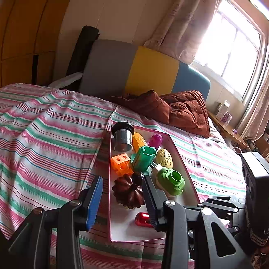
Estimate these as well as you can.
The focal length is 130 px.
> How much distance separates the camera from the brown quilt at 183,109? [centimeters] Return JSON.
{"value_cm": 61.0}
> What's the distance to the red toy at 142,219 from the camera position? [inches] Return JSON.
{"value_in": 6.5}
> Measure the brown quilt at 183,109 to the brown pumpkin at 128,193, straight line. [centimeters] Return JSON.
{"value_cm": 54.5}
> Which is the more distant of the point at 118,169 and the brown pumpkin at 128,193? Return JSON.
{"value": "point at 118,169"}
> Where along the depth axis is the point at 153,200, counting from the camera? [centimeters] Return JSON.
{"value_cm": 8.3}
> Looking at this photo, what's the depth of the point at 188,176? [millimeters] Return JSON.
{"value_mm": 275}
